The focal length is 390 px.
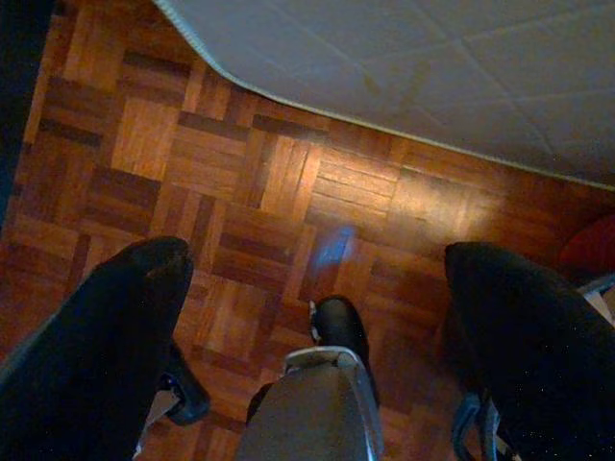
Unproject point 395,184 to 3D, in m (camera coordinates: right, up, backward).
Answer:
(0.136, 0.065, -0.606)

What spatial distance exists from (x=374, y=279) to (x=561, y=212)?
294 mm

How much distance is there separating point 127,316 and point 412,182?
575mm

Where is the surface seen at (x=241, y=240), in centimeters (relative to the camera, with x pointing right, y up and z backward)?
(-10.9, -2.3, -64.1)

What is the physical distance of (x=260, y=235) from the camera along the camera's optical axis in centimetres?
63.7

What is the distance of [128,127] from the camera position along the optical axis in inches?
25.60

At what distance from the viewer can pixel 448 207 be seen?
59.8 centimetres

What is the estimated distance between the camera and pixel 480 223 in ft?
1.943

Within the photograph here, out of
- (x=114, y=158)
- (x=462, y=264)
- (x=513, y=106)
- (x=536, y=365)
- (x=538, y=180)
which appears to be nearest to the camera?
(x=536, y=365)

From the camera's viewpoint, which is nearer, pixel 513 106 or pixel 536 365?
pixel 536 365

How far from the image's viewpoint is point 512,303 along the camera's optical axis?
0.074 meters

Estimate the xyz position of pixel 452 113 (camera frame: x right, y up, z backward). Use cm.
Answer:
(16.9, 13.2, -45.6)

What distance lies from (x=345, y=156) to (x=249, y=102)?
17.7 centimetres

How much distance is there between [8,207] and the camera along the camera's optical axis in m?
0.682

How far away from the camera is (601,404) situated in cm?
5.7

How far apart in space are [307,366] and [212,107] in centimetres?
47.1

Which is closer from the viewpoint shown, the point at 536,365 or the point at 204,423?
the point at 536,365

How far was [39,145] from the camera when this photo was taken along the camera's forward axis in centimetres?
67.0

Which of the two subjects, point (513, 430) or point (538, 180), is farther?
point (538, 180)

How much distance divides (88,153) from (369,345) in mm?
570

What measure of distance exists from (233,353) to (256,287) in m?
0.121

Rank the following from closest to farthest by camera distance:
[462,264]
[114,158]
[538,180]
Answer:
[462,264] → [538,180] → [114,158]

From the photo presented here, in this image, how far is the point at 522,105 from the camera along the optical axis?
0.379 metres
